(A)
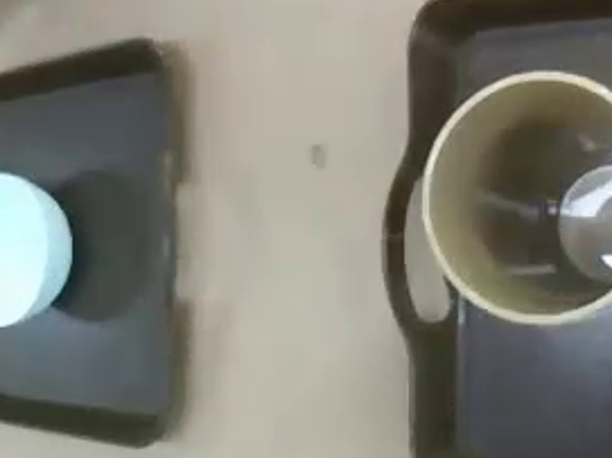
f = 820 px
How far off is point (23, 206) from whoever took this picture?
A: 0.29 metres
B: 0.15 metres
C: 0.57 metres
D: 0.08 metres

C: 0.57 metres

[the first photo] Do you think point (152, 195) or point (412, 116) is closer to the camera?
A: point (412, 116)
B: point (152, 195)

A: point (412, 116)

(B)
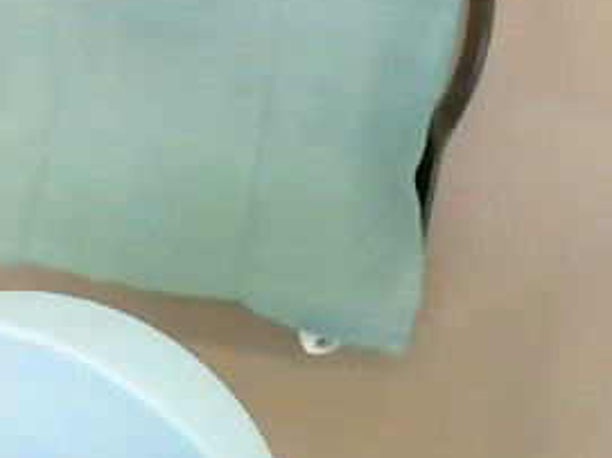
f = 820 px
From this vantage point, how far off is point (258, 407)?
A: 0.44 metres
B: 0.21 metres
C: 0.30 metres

A: 0.44 metres

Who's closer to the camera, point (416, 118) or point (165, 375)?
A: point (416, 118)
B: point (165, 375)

B: point (165, 375)

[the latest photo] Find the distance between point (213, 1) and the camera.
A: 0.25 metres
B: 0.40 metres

B: 0.40 metres

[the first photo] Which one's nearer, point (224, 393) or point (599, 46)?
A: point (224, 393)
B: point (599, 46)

B: point (599, 46)

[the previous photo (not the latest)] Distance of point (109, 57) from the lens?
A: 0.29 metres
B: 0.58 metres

B: 0.58 metres

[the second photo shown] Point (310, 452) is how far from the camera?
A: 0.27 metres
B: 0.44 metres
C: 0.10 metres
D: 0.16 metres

B: 0.44 metres

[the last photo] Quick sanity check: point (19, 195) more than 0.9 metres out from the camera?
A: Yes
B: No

B: No

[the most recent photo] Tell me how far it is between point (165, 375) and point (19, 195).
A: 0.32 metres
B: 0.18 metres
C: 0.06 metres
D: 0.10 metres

A: 0.32 metres

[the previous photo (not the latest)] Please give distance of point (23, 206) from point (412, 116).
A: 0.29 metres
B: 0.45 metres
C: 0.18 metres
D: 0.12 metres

A: 0.29 metres

